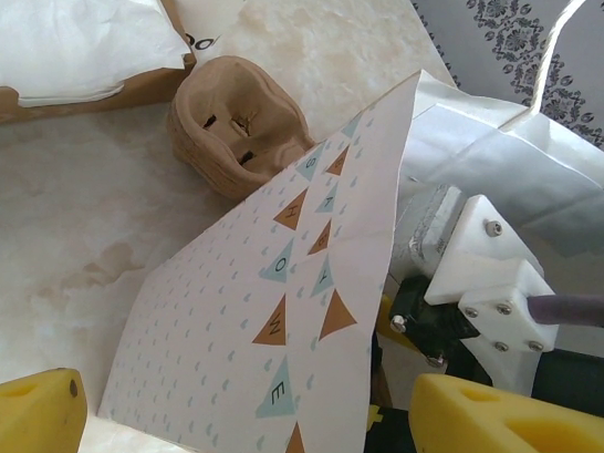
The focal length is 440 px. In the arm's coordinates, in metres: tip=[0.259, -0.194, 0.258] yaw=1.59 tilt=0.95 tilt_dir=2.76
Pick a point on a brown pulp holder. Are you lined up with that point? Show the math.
Brown pulp holder: at (235, 124)
Going straight down, the gripper lands at: (73, 406)
Gap right in the image ≈ 0.098 m
Gap up in the image ≈ 0.236 m
Image right, in the arm's axes = (cos(yaw), sin(yaw)) = (cos(1.59), sin(1.59)) = (-0.019, 1.000)
Image up, in the arm's axes = (-sin(yaw), cos(yaw)) = (-1.000, -0.019)
Move = gap right × image right + gap up × image up = 0.098 × (-0.019, 1.000) + 0.236 × (-1.000, -0.019) = (-0.238, 0.094) m
Goal = tip + move = (0.259, -0.194) + (-0.238, 0.094) = (0.021, -0.100) m
Length of the move = √((-0.238)² + 0.094²) = 0.256 m
Lined up (within 0.02 m)? 0.256 ≥ 0.02, so no
